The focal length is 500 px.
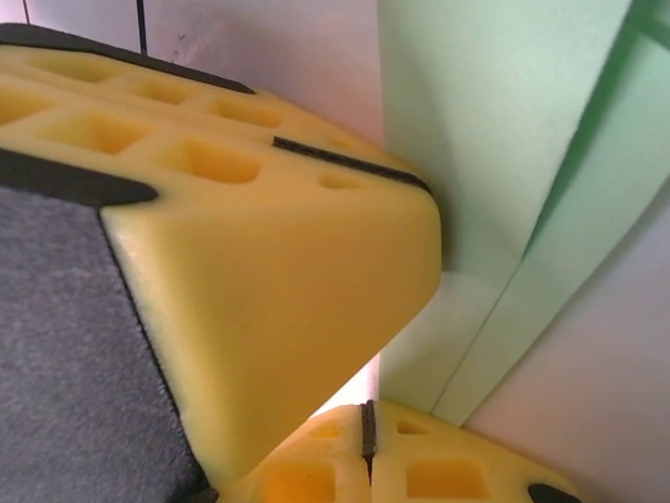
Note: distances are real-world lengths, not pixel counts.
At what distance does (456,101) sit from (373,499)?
5.0 centimetres

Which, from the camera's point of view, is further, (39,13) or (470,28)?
(39,13)

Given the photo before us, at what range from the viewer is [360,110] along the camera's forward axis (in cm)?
7.6

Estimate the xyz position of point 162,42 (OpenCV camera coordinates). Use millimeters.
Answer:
(-40, -49, 117)

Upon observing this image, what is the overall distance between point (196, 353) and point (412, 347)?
4.3 cm

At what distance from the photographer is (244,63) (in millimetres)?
95

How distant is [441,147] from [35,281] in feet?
0.156

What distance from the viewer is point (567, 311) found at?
0.195 ft

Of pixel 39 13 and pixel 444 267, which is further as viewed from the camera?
pixel 39 13

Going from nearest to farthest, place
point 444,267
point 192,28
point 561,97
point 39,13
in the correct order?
point 561,97
point 444,267
point 192,28
point 39,13

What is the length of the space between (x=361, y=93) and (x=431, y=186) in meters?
0.019

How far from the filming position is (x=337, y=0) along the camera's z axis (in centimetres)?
7.4

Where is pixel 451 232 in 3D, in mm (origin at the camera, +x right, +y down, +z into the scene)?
(16, -3, 68)

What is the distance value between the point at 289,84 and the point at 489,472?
0.069m

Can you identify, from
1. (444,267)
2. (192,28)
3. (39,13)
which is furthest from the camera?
(39,13)

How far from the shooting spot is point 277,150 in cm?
6.2

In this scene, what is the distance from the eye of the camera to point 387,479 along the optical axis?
6.4 cm

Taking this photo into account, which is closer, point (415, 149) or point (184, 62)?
point (415, 149)

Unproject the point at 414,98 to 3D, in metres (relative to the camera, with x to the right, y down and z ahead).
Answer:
(0.011, -0.020, 0.065)

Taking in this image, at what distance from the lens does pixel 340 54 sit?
0.076 metres

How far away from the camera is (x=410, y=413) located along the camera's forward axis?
0.084m

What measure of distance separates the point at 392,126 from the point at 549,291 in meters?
0.031

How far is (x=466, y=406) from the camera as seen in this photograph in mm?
76
